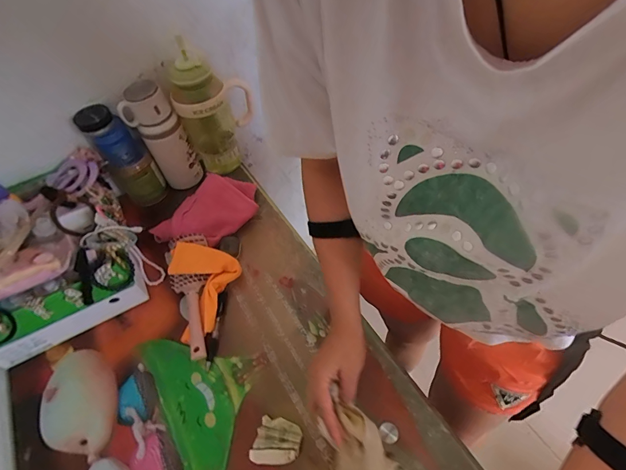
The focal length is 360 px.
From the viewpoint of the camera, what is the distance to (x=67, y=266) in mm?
502

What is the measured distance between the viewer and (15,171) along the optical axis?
28.79 inches

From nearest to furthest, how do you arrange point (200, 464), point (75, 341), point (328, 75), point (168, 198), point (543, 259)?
1. point (543, 259)
2. point (328, 75)
3. point (200, 464)
4. point (75, 341)
5. point (168, 198)

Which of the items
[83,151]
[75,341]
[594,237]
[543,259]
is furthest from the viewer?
[83,151]

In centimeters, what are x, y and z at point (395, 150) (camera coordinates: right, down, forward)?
(5.9, -6.1, 25.8)

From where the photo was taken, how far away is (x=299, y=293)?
621mm

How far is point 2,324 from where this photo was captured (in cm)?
48.8

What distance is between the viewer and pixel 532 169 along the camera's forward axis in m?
0.206

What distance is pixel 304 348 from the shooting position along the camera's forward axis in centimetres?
56.7

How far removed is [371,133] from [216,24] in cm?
54.8

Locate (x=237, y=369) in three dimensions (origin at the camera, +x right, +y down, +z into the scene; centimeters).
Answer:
(-11.6, 20.7, 55.0)

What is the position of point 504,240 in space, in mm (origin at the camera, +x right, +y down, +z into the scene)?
(123, 4, 231)

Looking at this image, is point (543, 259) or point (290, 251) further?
point (290, 251)

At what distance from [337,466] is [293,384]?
0.401ft

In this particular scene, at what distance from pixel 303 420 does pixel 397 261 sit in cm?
30.9

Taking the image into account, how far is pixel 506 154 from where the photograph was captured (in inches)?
8.44

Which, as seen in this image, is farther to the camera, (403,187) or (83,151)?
(83,151)

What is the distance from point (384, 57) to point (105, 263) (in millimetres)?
479

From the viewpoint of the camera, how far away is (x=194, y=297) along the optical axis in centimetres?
59.5

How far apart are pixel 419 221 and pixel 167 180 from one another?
613 millimetres

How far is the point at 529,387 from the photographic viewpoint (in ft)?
1.615

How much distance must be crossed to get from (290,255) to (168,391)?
29.4 centimetres

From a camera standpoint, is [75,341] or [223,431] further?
[75,341]
